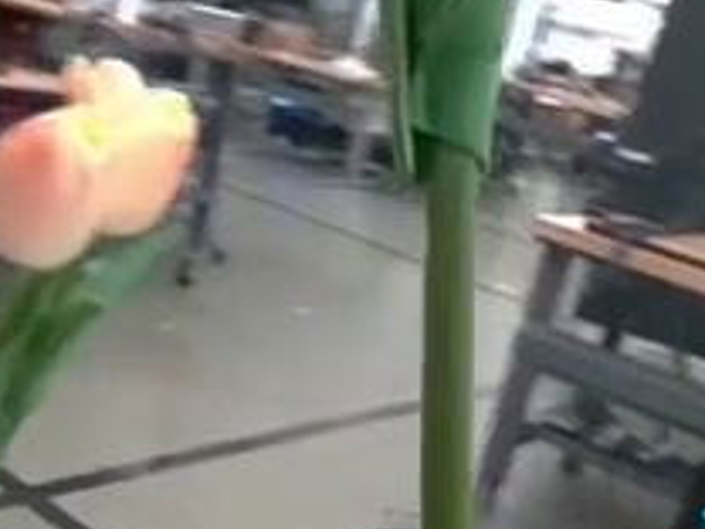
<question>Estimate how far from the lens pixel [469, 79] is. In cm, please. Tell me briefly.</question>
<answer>From the viewpoint of this photo, pixel [469, 79] is 9.5 centimeters away.</answer>
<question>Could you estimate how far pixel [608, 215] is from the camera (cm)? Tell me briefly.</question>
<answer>The z-distance from the camera to pixel [608, 215] is 291.4 centimeters.</answer>
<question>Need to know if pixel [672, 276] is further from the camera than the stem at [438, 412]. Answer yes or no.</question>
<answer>Yes</answer>
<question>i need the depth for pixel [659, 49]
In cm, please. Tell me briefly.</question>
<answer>Seen from the camera, pixel [659, 49] lies at a depth of 401.5 centimeters.</answer>
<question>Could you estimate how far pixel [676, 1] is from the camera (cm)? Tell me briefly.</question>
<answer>The estimated depth of pixel [676, 1] from the camera is 397.7 centimeters.</answer>
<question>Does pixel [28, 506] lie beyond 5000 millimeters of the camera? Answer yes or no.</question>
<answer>No</answer>
